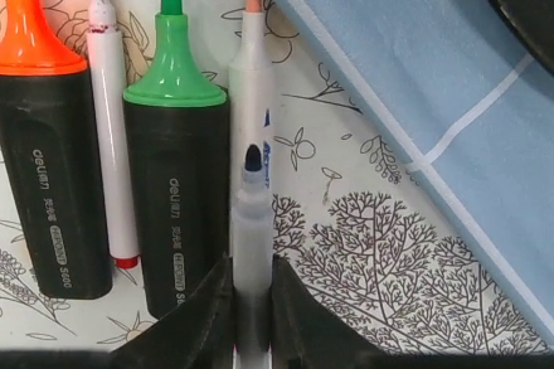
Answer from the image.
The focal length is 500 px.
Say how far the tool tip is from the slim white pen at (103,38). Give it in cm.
7.6 centimeters
